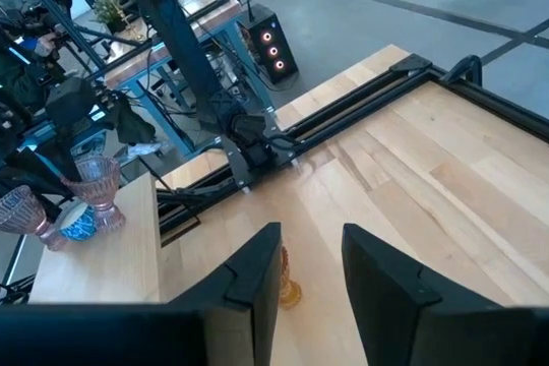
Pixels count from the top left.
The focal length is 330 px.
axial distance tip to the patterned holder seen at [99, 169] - 32 cm.
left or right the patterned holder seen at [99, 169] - Left.
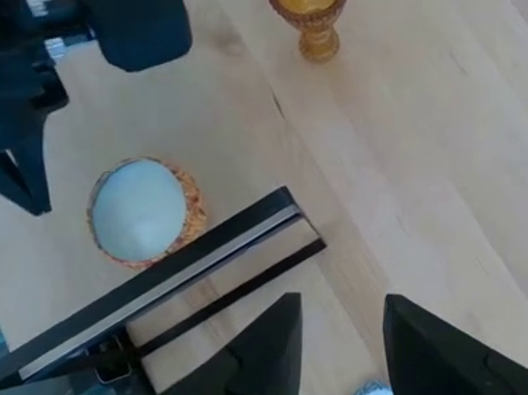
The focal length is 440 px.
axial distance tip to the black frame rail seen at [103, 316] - 10 cm.
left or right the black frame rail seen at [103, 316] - Left.
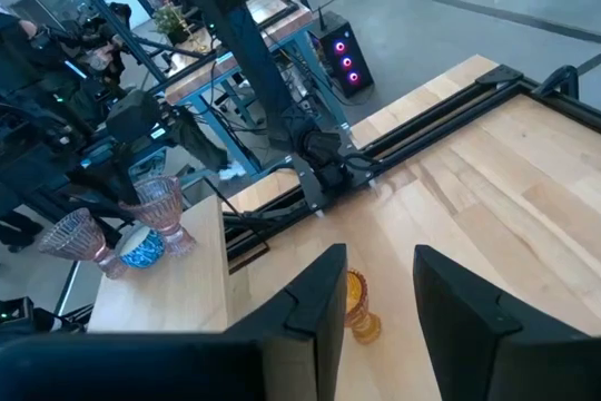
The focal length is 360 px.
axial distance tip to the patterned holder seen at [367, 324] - 26 cm.
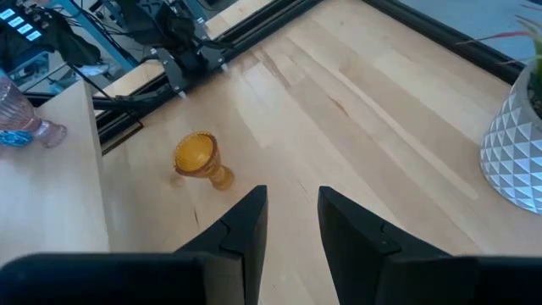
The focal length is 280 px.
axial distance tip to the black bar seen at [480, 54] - 33 cm.
